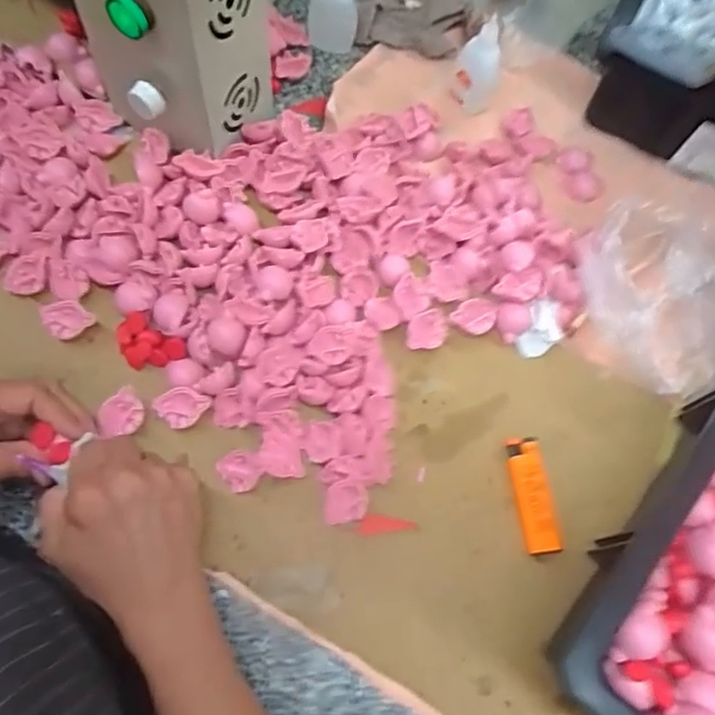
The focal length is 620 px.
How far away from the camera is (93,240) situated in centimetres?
47.3

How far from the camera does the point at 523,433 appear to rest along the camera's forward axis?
46.3 cm

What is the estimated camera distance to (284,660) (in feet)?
1.313

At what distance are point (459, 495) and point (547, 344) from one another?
14.0 centimetres

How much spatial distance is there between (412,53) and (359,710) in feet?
1.878

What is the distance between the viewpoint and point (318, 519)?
0.431 metres

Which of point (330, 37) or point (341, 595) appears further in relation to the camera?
point (330, 37)

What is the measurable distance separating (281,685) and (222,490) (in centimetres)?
13.0

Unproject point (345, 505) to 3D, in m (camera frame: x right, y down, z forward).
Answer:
(-0.008, 0.102, 0.429)

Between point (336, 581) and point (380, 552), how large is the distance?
3.6 cm

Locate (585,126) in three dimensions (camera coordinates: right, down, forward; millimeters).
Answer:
(218, -221, 595)

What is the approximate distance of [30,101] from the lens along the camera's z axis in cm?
52.4

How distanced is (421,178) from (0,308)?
0.346 metres

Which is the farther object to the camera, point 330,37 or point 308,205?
point 330,37

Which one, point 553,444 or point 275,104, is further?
point 275,104

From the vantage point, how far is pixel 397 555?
42.4cm

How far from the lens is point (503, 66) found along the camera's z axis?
0.609 metres

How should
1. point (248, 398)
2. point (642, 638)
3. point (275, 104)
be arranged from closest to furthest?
point (642, 638)
point (248, 398)
point (275, 104)

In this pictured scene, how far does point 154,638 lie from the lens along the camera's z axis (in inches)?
14.06

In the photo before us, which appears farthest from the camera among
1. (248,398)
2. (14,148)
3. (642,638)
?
(14,148)

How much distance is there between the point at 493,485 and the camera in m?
0.447

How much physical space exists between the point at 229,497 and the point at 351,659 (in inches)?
5.24

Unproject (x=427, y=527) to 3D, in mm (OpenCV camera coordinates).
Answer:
(49, 119, 436)
